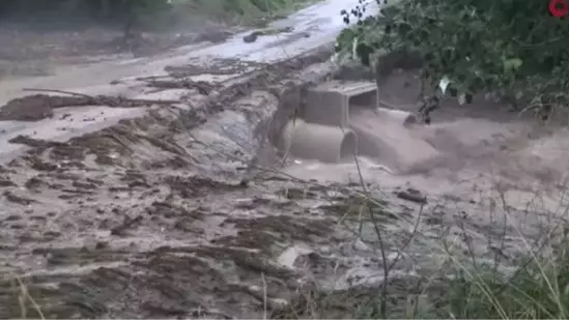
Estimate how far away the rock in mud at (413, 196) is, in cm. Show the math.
Edges: (396, 192), (427, 200)
Real size: about 40.8 cm
Apparent size = sqrt((427 - 396)^2 + (200 - 192)^2) = 32 px
Focal length: about 840 px
Distance = focal length * real size / apparent size = 840 * 40.8 / 32 = 1071.0 cm
